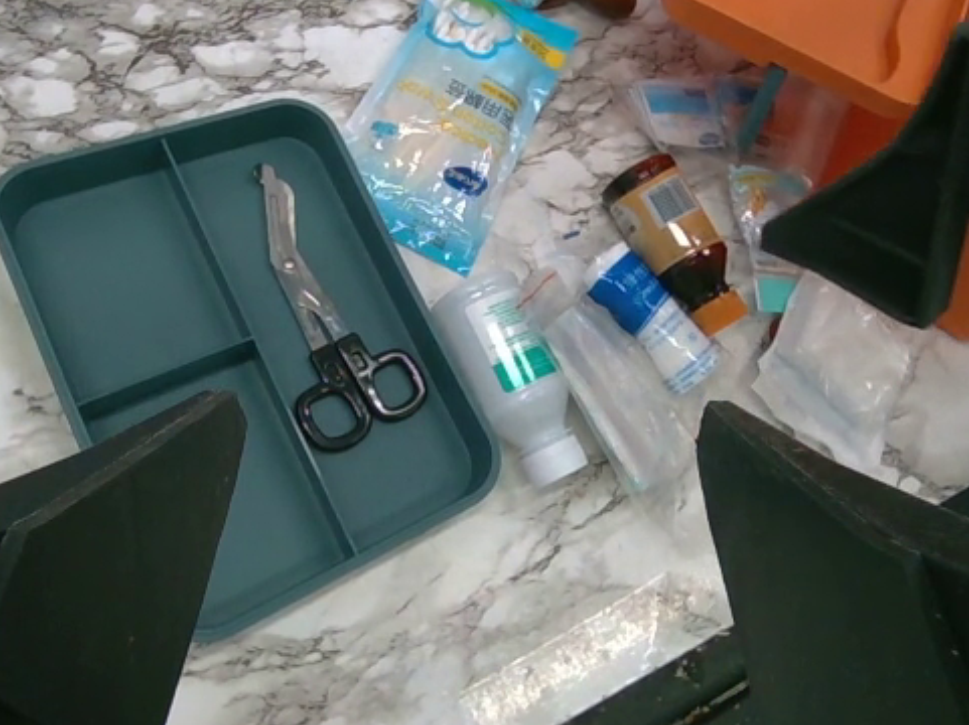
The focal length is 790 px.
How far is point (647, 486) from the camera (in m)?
0.407
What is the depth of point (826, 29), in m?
0.440
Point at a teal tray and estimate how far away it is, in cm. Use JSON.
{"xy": [107, 272], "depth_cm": 35.4}
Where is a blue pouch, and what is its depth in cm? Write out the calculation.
Pixel: (452, 111)
Endpoints: (376, 83), (522, 150)
Span in pixels = sqrt((522 - 376)^2 + (150 - 83)^2) = 161 px
Physical span: about 8.8 cm
Depth = focal length * physical span / span in pixels = 790 * 8.8 / 161 = 43.2 cm
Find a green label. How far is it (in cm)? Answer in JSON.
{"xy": [520, 373], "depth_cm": 35.7}
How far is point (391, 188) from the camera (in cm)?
41.0
